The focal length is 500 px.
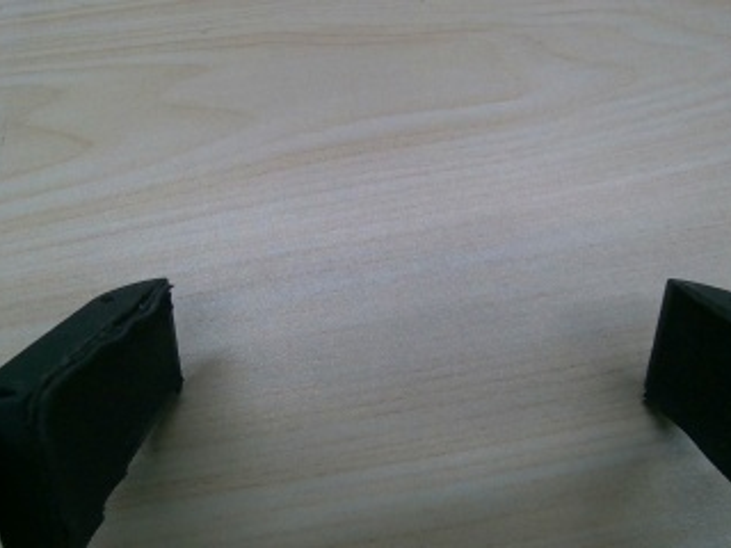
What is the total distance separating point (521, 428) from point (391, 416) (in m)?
0.028

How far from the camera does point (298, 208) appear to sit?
0.417ft

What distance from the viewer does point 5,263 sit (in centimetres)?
12.0

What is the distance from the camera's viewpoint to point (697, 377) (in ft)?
0.239

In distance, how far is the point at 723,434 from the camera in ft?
0.228

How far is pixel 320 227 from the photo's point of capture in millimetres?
125

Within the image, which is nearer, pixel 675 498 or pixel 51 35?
pixel 675 498

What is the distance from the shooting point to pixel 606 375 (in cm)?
10.9

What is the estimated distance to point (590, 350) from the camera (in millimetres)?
111

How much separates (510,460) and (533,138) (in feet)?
0.277

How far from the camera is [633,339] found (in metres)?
0.112

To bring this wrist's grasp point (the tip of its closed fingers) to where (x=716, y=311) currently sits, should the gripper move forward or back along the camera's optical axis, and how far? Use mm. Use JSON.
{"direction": "back", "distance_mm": 45}

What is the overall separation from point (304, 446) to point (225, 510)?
0.020m

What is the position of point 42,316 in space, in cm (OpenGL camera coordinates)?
(-7.5, -1.0, -11.4)

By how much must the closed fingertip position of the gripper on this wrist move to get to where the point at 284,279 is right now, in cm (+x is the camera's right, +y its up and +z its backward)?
(-3.0, 0.6, -0.5)

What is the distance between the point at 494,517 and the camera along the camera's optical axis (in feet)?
0.318

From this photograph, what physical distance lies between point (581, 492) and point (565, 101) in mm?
103

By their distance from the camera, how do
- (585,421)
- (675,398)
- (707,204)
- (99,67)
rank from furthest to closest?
(99,67), (707,204), (585,421), (675,398)

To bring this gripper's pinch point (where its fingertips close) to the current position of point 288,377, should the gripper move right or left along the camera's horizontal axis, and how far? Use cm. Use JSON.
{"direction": "left", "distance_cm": 2.7}

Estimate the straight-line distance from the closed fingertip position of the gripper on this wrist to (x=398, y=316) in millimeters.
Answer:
4

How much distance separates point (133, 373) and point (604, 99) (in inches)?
5.43

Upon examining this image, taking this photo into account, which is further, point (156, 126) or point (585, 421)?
point (156, 126)

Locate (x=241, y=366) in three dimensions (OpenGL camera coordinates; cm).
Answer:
(-2.8, -2.1, -11.0)

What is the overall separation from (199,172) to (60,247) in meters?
0.039

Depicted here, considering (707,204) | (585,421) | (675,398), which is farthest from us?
(707,204)

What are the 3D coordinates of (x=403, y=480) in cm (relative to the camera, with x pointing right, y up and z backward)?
(0.8, -4.2, -10.0)

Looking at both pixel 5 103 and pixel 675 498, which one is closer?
pixel 675 498
